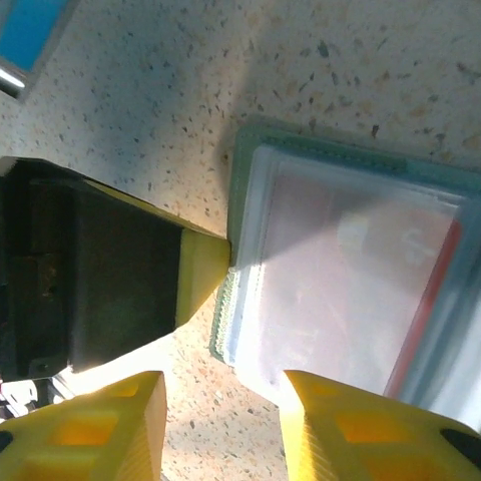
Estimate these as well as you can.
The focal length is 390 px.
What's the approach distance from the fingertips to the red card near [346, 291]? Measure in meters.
~0.036 m
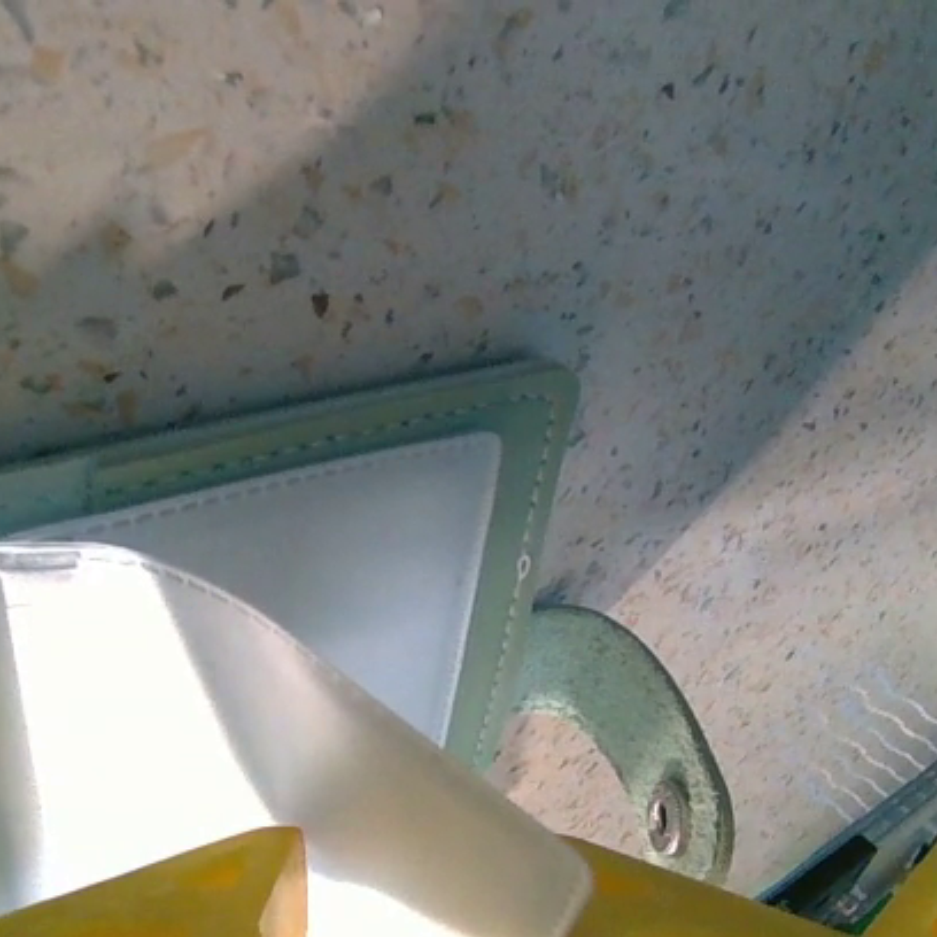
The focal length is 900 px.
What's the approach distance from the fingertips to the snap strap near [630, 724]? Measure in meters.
~0.037 m
